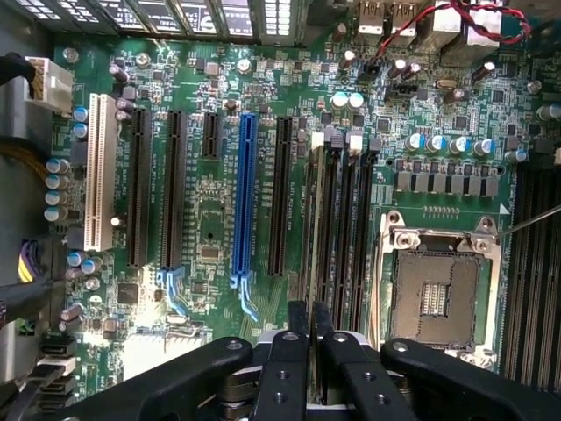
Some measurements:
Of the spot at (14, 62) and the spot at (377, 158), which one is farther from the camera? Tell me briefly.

The more distant is the spot at (377, 158).

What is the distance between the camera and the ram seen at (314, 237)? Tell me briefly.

Estimated at 0.188 metres.

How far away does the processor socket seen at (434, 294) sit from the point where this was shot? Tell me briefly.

0.204 metres.

